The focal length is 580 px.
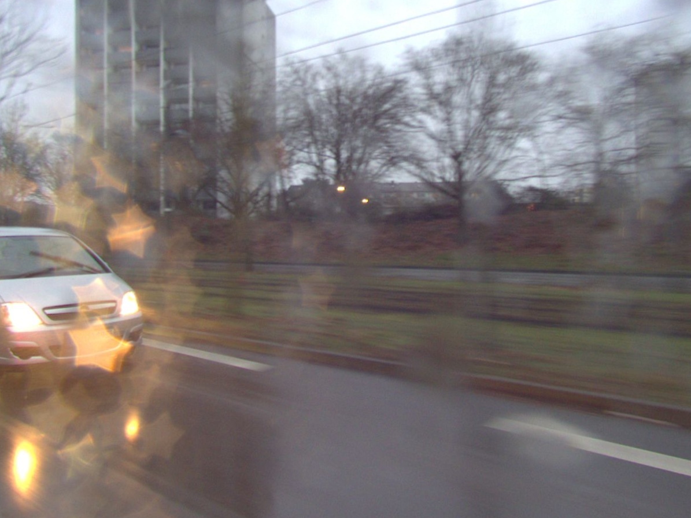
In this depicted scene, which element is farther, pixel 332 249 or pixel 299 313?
pixel 332 249

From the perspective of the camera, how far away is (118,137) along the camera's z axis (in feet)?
92.4

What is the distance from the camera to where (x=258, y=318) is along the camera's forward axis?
927 cm

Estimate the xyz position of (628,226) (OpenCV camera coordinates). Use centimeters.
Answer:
(1320, -147, 2707)

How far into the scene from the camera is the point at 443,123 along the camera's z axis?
30052 millimetres

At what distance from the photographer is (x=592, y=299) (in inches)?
475

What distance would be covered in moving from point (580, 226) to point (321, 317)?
2186cm

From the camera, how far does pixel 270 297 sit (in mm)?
13062

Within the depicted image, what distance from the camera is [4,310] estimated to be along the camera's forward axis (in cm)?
632

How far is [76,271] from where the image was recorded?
24.5 ft

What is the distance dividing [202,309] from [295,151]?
25383mm

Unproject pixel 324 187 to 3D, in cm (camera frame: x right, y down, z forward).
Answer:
(-166, -550, 4507)

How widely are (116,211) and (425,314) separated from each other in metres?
50.1

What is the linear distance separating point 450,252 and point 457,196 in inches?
116

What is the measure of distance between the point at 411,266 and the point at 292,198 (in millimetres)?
10741

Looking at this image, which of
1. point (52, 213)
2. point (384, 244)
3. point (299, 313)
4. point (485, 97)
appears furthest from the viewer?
point (52, 213)

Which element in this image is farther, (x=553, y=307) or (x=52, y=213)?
(x=52, y=213)

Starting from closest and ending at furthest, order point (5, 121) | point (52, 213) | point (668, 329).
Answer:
point (668, 329)
point (5, 121)
point (52, 213)

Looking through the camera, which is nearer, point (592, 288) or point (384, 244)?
point (592, 288)

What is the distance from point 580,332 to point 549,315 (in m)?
1.58

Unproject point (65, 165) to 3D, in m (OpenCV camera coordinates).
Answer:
(-23.84, -7.77, 48.46)

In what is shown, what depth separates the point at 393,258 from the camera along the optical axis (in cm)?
3044

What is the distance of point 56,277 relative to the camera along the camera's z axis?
7.02 metres
